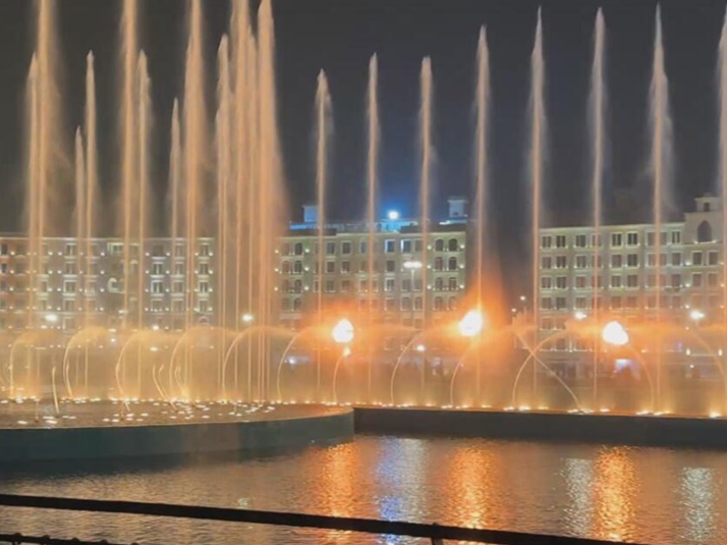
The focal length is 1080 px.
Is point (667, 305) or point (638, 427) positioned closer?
point (638, 427)

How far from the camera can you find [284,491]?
11.5 metres

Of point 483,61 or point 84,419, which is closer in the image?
point 84,419

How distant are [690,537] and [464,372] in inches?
1284

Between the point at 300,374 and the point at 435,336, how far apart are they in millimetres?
30394

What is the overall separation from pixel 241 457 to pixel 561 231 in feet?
219

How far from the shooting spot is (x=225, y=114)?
26.4 m

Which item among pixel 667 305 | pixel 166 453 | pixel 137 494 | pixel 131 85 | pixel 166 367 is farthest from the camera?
pixel 667 305

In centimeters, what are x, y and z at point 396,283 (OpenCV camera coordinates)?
(245, 83, 7984)

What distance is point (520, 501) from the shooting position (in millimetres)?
11120

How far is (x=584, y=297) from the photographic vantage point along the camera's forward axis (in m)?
78.7

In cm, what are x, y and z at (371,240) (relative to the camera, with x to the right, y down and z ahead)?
(20, -83, 2850)

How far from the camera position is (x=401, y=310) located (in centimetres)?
7860

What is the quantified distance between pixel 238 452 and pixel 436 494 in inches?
163

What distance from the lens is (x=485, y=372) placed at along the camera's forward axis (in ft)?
129

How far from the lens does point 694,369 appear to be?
50.6 metres

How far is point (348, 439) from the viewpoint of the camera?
17028mm

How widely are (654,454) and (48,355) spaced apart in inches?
1656

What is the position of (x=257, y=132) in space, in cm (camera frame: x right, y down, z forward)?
(-257, -337, 2602)

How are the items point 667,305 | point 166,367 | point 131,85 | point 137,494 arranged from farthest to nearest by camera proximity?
point 667,305
point 166,367
point 131,85
point 137,494

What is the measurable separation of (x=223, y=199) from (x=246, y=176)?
2183 millimetres

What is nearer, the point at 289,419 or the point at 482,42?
the point at 289,419

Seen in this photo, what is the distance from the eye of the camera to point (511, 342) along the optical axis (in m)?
59.2
